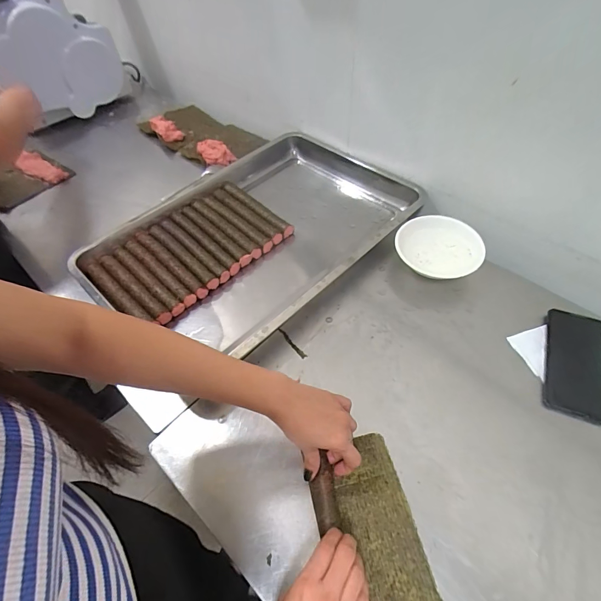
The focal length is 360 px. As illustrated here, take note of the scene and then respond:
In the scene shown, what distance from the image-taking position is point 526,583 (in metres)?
0.373

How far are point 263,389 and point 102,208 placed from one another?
0.654 meters

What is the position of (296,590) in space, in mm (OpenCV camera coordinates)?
(-3, 254, 314)

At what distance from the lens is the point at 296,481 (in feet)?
1.452

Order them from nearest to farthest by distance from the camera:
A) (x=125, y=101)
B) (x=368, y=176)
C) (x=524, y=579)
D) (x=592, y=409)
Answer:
(x=524, y=579) < (x=592, y=409) < (x=368, y=176) < (x=125, y=101)

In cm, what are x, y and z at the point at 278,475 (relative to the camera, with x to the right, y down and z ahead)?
(-2.8, 21.8, 44.8)

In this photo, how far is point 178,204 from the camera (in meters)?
0.735

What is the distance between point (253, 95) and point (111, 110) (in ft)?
1.412

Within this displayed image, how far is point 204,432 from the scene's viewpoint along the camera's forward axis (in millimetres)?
483

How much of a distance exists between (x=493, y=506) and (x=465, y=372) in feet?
0.553

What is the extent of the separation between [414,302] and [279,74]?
2.041 feet

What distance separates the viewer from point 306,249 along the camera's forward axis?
70.3 cm

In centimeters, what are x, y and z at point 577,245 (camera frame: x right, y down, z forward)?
(44.1, -8.8, 57.0)

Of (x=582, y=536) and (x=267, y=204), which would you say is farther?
(x=267, y=204)

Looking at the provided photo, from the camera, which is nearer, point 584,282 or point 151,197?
point 584,282

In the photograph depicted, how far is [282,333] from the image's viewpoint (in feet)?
1.869

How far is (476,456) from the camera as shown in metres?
0.449

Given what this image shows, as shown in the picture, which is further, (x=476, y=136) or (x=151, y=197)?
(x=151, y=197)

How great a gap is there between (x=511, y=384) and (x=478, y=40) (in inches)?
18.66

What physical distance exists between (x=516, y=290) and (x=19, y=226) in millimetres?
1019

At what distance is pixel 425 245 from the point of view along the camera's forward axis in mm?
630

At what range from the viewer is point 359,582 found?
0.328 m

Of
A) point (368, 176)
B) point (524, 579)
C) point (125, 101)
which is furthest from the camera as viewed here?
point (125, 101)
